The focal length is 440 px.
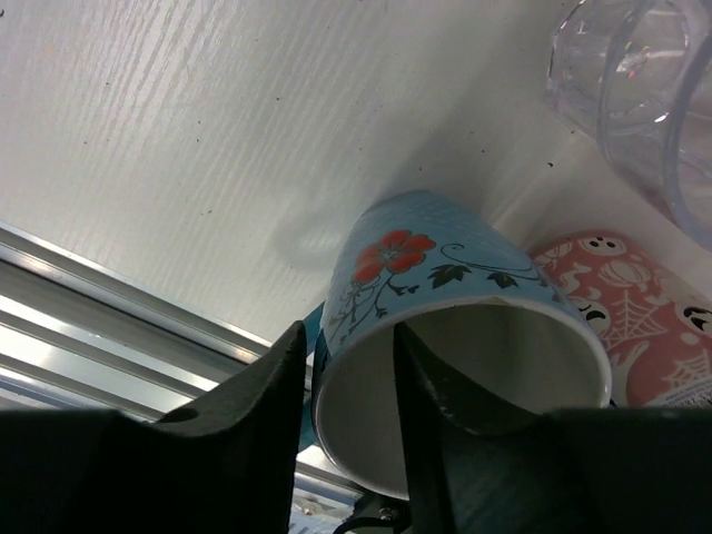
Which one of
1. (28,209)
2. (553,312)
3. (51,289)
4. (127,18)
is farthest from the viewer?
(51,289)

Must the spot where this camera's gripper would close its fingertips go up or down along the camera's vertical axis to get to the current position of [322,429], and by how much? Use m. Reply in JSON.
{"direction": "down", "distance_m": 0.025}

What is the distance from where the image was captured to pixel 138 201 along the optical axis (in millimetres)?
190

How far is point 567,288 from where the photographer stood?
0.583 ft

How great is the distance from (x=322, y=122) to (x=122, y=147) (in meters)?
0.08

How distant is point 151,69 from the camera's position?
0.537 feet

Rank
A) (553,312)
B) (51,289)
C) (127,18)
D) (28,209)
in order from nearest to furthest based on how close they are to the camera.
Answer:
(553,312)
(127,18)
(28,209)
(51,289)

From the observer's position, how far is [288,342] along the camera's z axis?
0.12 meters

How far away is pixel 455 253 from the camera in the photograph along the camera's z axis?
120 millimetres

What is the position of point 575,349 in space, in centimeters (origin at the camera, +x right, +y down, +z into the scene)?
(6.3, 2.3, 12.3)

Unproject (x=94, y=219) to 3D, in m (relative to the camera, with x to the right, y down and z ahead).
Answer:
(-0.117, -0.022, 0.194)

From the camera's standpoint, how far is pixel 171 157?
0.594 ft

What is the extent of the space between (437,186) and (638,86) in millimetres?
87

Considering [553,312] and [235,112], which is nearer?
[553,312]

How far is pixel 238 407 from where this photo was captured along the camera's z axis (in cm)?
7.8

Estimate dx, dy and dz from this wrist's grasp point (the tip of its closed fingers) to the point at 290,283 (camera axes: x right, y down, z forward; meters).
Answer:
(-0.029, -0.013, 0.067)

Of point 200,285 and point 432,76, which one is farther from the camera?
point 200,285

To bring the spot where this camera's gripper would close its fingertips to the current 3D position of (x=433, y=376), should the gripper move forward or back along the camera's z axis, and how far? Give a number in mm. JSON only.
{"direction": "back", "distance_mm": 55}

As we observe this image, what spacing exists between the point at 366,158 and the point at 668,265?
0.17 m

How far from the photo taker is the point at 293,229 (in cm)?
20.1

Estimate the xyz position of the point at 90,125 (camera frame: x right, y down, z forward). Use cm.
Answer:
(-10.6, -5.7, 17.3)

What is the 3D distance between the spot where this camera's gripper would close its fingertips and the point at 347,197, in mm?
69

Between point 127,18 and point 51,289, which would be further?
point 51,289

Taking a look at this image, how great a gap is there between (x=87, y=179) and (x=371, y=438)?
0.16m

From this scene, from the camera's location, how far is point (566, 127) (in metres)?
0.18

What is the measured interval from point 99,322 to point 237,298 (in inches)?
3.08

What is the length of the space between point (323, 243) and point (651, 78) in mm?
152
